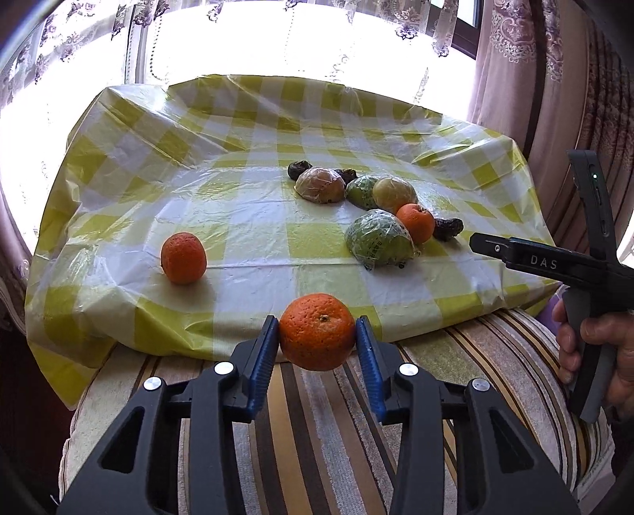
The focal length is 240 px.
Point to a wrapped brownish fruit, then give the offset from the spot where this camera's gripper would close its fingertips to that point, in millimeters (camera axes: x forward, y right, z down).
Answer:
(320, 185), offset (149, 2, -127)

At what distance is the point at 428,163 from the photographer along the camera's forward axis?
524 mm

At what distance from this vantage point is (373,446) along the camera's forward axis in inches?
3.85

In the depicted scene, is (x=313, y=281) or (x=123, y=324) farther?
(x=313, y=281)

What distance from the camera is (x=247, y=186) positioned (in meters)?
0.306

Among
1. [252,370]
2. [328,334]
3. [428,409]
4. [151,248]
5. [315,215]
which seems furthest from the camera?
[315,215]

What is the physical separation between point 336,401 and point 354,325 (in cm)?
4.9

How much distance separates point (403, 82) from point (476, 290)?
0.683 metres

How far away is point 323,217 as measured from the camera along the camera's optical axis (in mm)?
264

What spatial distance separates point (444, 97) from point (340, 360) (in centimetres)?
86.7

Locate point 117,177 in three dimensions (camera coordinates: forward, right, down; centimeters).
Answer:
(23.2, -27.4, -11.7)

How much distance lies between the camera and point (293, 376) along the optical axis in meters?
0.134

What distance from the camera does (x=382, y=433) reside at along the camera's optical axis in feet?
0.343

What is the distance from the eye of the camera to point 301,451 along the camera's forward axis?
93mm

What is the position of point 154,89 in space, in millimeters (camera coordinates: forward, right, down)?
(338, -357, -377)

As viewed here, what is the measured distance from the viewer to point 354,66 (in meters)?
0.514

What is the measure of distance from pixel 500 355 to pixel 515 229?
33.7 cm

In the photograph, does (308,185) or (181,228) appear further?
(308,185)
